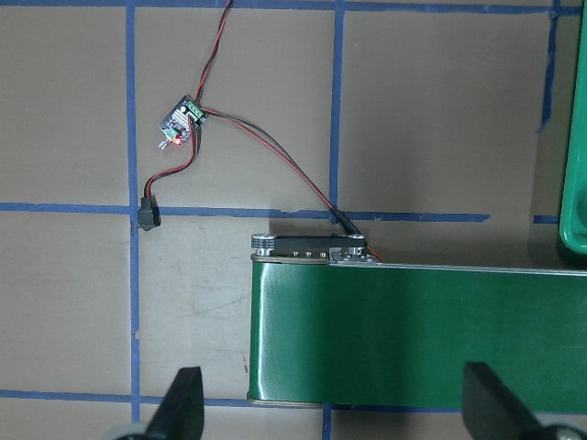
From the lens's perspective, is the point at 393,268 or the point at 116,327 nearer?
the point at 393,268

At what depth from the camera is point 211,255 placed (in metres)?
0.514

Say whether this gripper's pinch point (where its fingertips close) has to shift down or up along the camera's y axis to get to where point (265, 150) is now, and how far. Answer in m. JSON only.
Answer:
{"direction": "up", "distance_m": 0.141}

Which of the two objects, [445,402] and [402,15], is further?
[402,15]

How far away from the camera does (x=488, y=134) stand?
495mm

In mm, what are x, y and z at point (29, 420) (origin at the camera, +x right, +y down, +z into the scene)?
(-340, 254, 540)

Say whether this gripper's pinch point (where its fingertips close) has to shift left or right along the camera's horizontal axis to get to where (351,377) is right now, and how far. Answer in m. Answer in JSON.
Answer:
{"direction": "right", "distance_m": 0.046}

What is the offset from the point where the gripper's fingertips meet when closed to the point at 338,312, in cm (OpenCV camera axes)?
(3.2, 3.7, 28.3)

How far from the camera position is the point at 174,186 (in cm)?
50.7

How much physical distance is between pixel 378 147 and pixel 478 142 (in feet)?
0.381

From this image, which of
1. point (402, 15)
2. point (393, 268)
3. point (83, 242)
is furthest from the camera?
point (83, 242)

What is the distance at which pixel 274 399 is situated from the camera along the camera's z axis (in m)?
0.451

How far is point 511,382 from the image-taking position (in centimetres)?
44.9

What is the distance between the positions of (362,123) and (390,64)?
7.3 centimetres

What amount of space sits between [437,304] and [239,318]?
23.2 cm

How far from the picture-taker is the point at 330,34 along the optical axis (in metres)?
0.485

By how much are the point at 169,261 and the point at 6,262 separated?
0.201m

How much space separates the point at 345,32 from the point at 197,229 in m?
0.286

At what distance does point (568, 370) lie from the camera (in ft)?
1.468

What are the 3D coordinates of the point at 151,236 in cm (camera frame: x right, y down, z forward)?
(-17.4, 1.7, 51.3)

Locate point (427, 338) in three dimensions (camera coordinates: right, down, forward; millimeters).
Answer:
(138, 123, 445)

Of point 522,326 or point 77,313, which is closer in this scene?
point 522,326

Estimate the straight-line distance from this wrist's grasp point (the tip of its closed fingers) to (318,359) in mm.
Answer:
301

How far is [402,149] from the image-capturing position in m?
0.498

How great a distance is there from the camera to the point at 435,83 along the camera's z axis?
490mm

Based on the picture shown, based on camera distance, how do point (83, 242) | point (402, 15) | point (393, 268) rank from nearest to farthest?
point (393, 268)
point (402, 15)
point (83, 242)

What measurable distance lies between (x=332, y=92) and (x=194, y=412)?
1.381 feet
